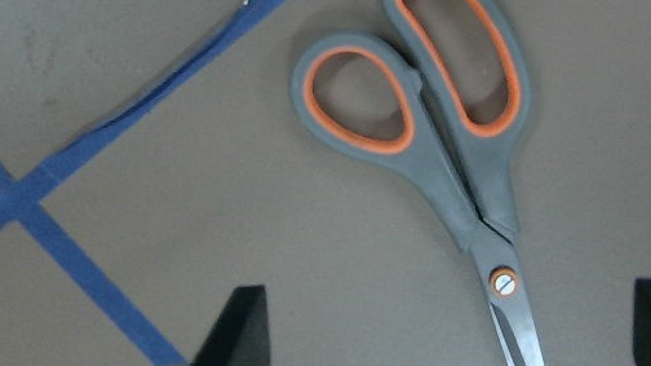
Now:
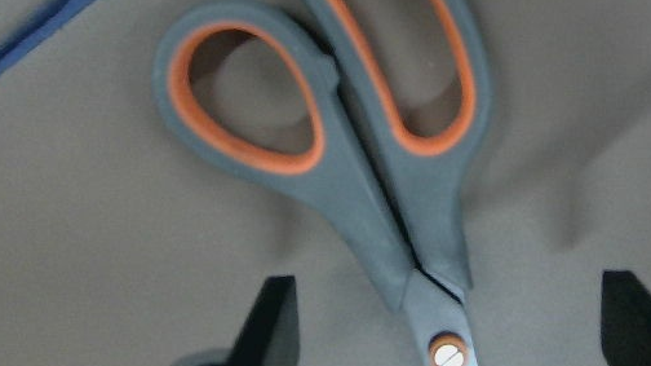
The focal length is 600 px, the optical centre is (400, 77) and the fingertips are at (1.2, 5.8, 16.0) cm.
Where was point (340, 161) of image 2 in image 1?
[425, 143]
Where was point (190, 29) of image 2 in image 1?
[317, 53]
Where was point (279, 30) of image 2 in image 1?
[381, 52]
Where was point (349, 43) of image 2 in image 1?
[430, 59]
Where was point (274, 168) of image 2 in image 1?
[378, 150]
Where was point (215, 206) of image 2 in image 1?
[332, 179]
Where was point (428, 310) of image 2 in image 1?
[488, 250]
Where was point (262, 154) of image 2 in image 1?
[368, 140]
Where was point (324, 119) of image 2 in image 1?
[413, 114]
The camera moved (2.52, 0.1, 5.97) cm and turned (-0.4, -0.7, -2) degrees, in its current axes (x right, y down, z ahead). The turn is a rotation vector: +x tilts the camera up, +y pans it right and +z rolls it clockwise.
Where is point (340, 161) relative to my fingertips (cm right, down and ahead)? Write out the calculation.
In image 1: (425, 143)
Lens distortion: small
With the camera's turn undone = (425, 143) rotated by (0.4, 0.7, 2) degrees = (430, 140)
Parallax in x = 430 − 340 = 90 px
Pixels from centre = 430 − 400 = 30 px
Depth = (focal length × move right − pixels from centre × move ahead) ÷ parallax = (600 × 2.52 − 30 × 5.97) ÷ 90 = (1512 − 179.1) ÷ 90 = 1332.9 ÷ 90 = 14.8 cm
Right of the camera = (x − centre x) × depth ÷ focal length = (340 − 400) × 14.8 ÷ 600 = -1.5 cm
Down from the camera = (y − centre y) × depth ÷ focal length = (161 − 77) × 14.8 ÷ 600 = 2.1 cm
From the fingertips = (right, down, depth) − fingertips = (-1.5, 2.1, 14.8) − (1.2, 5.8, 16.0) = (-2.7, -3.7, -1.2) cm
Would the fingertips close on that exact spot? no
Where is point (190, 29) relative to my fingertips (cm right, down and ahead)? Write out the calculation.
In image 1: (317, 53)
Lens distortion: small
With the camera's turn undone = (317, 53) rotated by (0.4, 0.7, 2) degrees = (325, 46)
Parallax in x = 325 − 190 = 135 px
Pixels from centre = 325 − 400 = -75 px
Depth = (focal length × move right − pixels from centre × move ahead) ÷ parallax = (600 × 2.52 − (-75) × 5.97) ÷ 135 = (1512 − (-447.75)) ÷ 135 = 1959.75 ÷ 135 = 14.5 cm
Right of the camera = (x − centre x) × depth ÷ focal length = (190 − 400) × 14.5 ÷ 600 = -5.1 cm
Down from the camera = (y − centre y) × depth ÷ focal length = (29 − 77) × 14.5 ÷ 600 = -1.2 cm
From the fingertips = (right, down, depth) − fingertips = (-5.1, -1.2, 14.5) − (1.2, 5.8, 16.0) = (-6.3, -7.0, -1.5) cm
Would the fingertips close on that exact spot? no
